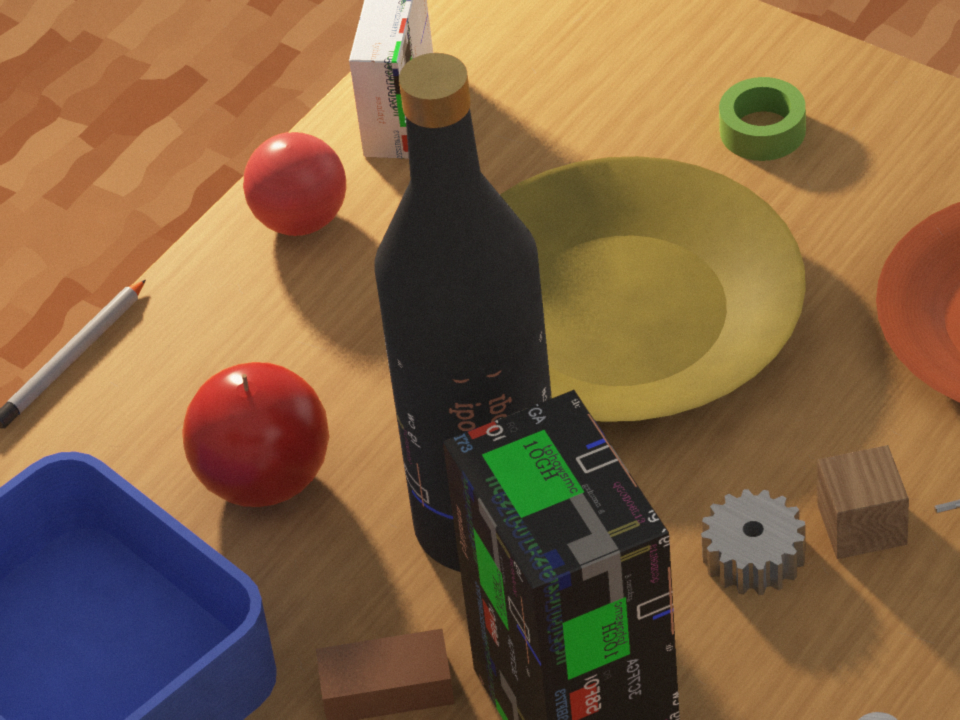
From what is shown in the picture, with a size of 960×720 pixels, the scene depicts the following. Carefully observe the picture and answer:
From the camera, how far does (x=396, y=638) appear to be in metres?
1.505

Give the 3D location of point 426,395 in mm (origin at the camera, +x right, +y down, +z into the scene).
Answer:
(-25, 17, 1462)

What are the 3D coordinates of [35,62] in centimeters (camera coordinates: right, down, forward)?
(-43.2, -28.9, 302.9)

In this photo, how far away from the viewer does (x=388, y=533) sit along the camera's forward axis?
1577 millimetres

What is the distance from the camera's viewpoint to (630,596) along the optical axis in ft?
4.472

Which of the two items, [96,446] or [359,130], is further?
[359,130]

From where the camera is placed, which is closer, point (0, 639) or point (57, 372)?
point (0, 639)

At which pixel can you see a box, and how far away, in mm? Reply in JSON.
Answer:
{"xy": [380, 68], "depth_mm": 1711}

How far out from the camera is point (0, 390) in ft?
8.983

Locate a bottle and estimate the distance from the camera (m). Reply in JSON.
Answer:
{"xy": [453, 296], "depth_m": 1.412}

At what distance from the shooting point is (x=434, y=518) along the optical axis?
153.4 cm

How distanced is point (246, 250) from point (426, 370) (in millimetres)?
300

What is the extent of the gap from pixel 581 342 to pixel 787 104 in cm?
20.4

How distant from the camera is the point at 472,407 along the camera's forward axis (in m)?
1.461

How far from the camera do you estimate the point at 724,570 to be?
5.004 feet

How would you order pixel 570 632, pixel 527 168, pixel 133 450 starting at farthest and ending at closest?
pixel 527 168 → pixel 133 450 → pixel 570 632

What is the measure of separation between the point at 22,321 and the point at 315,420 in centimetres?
127.2

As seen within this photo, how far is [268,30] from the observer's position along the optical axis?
9.950ft

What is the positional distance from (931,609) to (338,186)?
410 millimetres
